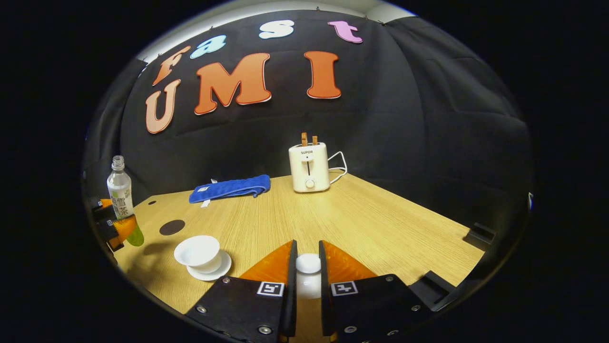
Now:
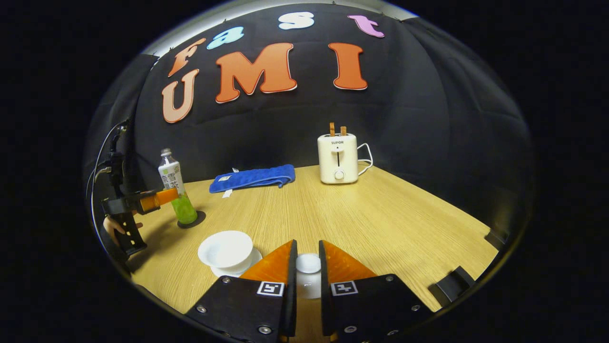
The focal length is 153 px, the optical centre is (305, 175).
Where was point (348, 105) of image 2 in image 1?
[322, 114]
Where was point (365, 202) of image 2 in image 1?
[333, 208]
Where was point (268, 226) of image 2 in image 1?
[240, 233]
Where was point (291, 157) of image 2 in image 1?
[267, 168]
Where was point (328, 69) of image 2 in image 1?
[302, 78]
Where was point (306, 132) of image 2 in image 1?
[280, 142]
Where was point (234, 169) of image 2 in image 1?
[212, 180]
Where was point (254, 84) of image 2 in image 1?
[230, 96]
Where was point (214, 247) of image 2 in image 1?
[188, 250]
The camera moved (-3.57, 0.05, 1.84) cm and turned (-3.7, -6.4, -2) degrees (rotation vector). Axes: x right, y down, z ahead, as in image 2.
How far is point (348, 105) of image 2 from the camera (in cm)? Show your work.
Same point in image 1: (322, 114)
Lens distortion: too large to triangulate
Estimated depth ≈ 63.3 cm
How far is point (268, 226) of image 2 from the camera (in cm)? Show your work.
Same point in image 1: (240, 233)
Lens distortion: too large to triangulate
Estimated depth ≈ 29.9 cm
